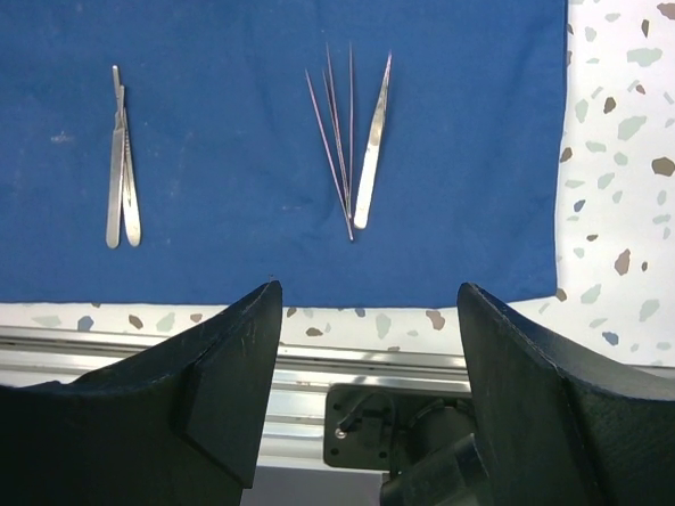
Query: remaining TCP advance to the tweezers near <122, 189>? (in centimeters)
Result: About 17.0 cm.
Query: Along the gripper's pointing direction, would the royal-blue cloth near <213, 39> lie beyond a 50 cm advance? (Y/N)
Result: N
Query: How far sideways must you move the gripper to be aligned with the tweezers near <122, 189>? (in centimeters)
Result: My estimate is 19.5 cm left.
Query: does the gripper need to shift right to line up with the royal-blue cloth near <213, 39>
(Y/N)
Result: N
